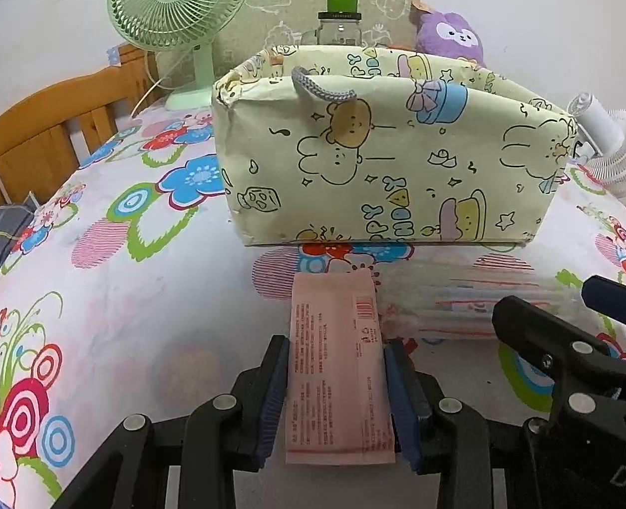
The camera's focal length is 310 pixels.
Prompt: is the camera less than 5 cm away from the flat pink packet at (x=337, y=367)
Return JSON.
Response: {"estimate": false}

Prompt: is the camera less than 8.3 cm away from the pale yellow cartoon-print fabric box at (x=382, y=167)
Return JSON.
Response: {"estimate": false}

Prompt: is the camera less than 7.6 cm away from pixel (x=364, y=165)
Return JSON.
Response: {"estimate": false}

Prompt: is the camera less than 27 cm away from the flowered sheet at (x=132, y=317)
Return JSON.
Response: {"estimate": true}

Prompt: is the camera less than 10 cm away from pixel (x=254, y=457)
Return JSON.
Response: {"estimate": true}

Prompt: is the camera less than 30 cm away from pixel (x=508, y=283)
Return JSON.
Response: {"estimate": true}

